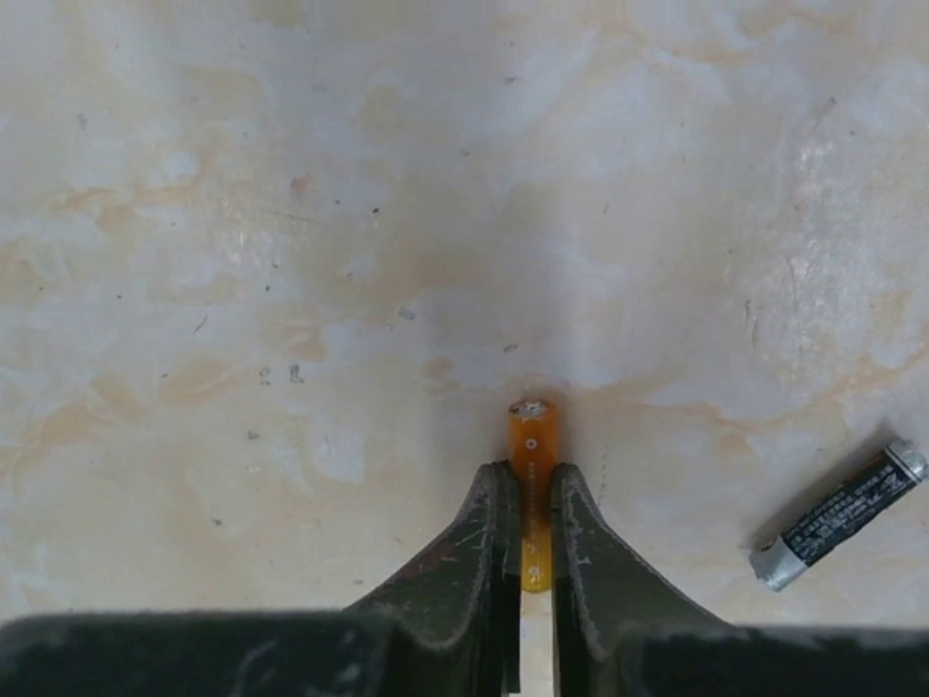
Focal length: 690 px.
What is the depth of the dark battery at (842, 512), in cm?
14.6
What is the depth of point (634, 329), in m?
0.139
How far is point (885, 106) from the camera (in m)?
0.122
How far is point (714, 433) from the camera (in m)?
0.147
